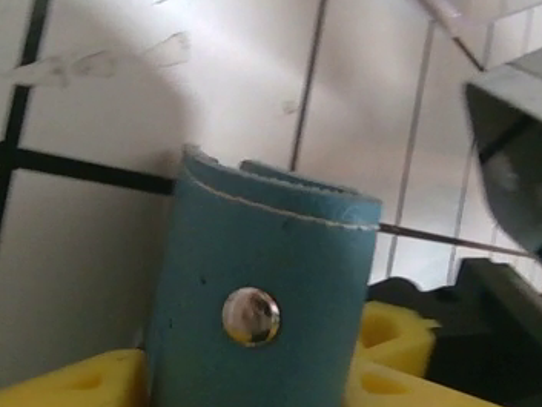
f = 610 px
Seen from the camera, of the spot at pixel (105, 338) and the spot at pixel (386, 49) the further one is the spot at pixel (386, 49).
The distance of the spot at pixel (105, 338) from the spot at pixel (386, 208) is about 15.6 cm.
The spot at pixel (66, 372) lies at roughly 8.2 cm from the camera.
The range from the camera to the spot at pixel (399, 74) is 25.1 cm.
